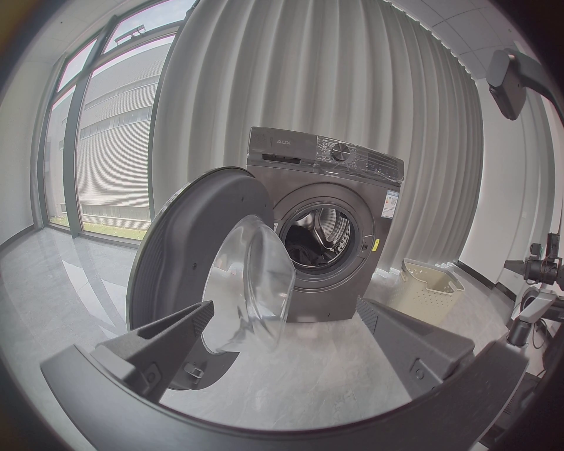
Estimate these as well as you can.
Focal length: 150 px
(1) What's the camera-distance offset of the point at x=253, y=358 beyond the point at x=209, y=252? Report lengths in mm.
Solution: about 328mm
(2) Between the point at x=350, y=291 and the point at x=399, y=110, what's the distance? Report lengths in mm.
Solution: about 1292mm
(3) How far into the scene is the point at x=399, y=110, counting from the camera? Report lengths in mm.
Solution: about 769mm
